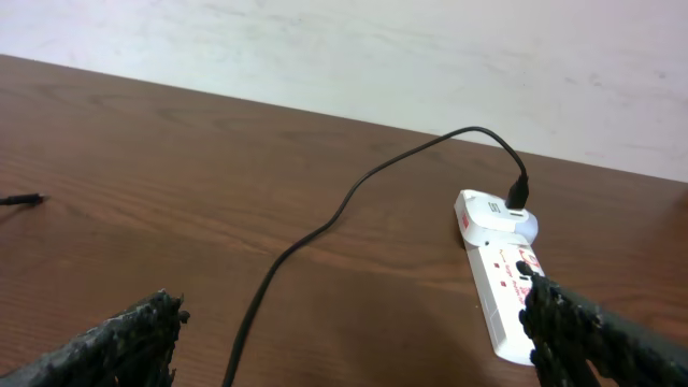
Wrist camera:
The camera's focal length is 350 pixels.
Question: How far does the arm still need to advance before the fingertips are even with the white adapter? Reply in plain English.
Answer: Along the tool axis, the white adapter sits beyond the tool tip by 21.2 cm.

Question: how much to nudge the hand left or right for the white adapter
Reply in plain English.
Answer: The side offset from the fingertips to the white adapter works out to 14.6 cm right.

